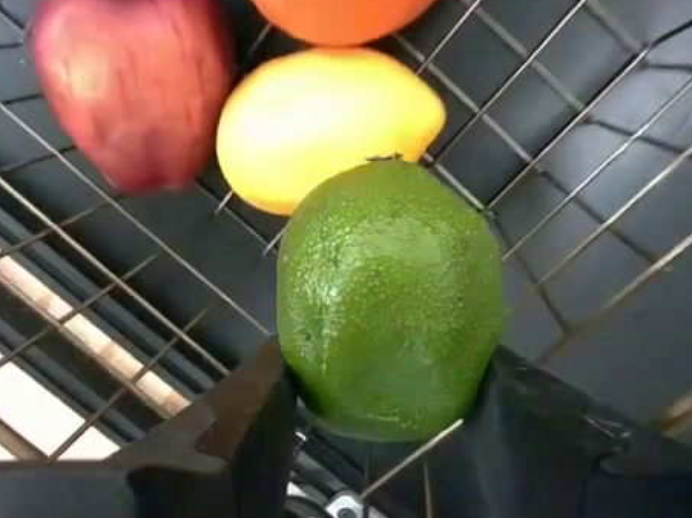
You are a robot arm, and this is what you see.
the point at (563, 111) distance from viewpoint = 19.2 centimeters.
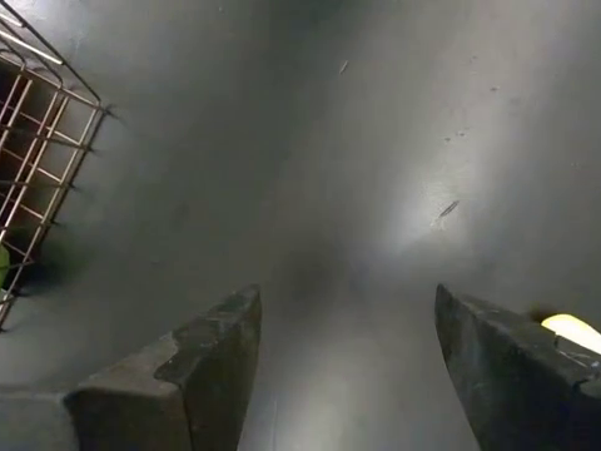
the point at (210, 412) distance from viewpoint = 7.0 centimeters.
